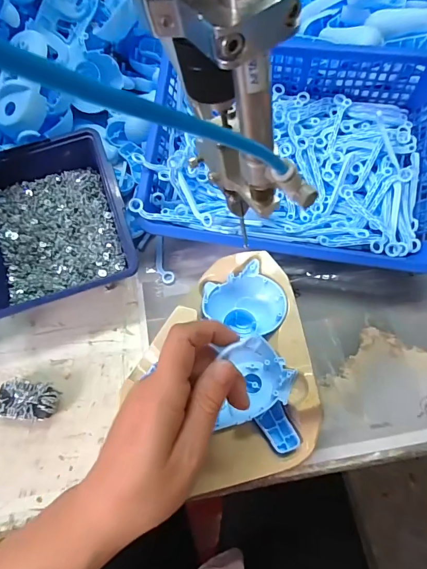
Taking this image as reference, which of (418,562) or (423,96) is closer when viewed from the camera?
(423,96)

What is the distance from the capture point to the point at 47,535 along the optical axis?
0.220 m

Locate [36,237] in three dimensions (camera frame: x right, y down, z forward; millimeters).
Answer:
(-184, -49, 377)

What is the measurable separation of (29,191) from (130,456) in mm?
298

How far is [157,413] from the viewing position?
0.208 metres

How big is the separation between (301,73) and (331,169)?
0.354 feet

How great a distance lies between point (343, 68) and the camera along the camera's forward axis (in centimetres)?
37.9

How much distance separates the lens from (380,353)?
0.356 meters

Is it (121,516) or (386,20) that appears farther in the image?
(386,20)

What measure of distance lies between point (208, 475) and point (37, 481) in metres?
0.154

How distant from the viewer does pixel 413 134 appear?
0.386 metres

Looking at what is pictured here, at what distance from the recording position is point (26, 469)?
1.062 ft

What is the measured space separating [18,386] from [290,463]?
0.799 feet

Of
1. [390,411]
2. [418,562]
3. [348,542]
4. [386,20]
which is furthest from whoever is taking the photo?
[418,562]

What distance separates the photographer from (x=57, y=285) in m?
0.364

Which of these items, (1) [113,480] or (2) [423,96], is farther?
(2) [423,96]

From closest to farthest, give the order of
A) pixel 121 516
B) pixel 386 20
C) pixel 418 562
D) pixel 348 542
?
pixel 121 516, pixel 386 20, pixel 348 542, pixel 418 562

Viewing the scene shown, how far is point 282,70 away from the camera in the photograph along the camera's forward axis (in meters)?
0.390

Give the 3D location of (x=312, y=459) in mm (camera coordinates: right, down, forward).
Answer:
(84, 149, 323)

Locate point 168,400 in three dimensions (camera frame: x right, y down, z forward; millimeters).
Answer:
(-25, 66, 212)

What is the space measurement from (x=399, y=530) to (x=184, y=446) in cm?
96.2

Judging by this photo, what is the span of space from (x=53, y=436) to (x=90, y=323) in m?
0.106

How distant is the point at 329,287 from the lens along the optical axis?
382 mm
